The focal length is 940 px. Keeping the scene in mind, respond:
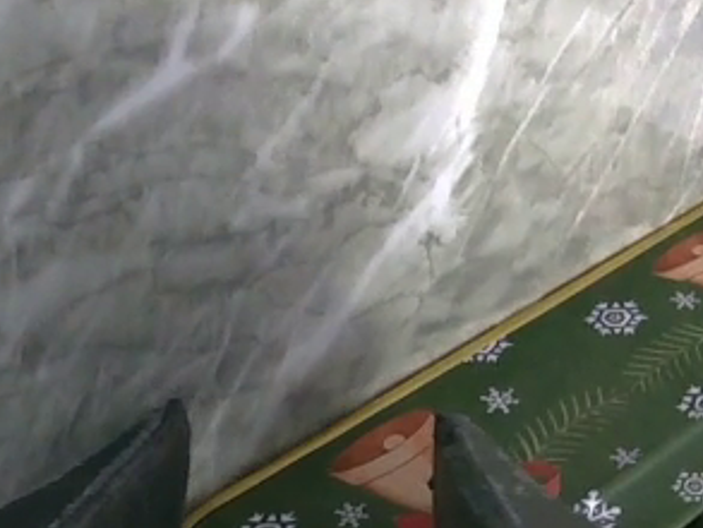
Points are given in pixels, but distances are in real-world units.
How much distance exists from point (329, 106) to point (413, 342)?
2.10 inches

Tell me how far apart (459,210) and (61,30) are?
7.8 centimetres

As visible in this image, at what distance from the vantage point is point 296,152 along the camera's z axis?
141 mm

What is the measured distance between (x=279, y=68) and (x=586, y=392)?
0.275 feet

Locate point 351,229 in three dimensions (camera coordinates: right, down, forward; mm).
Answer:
(0, -6, 155)

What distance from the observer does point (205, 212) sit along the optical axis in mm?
137

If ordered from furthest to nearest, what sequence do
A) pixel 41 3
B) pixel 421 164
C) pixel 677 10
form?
pixel 677 10 → pixel 421 164 → pixel 41 3

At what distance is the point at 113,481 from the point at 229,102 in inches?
2.13

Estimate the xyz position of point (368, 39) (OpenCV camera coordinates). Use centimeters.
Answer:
(0.2, -3.3, 14.0)

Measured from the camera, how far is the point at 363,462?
0.535ft

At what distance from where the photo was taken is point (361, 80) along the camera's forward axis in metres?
0.142

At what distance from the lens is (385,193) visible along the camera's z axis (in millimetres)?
155

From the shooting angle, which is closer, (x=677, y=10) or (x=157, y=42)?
(x=157, y=42)

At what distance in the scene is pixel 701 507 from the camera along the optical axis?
0.508 ft

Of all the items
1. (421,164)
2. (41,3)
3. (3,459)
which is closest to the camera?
(41,3)

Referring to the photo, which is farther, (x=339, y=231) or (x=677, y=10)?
(x=677, y=10)

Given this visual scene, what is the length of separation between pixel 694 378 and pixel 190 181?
0.101 metres

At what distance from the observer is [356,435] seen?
6.56 inches

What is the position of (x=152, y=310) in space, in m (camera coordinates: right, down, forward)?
(-0.029, 0.007, 0.139)

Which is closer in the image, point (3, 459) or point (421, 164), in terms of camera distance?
point (3, 459)

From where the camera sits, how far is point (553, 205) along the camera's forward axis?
0.596 feet

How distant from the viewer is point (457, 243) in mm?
171

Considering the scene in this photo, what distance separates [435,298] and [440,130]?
0.033 metres
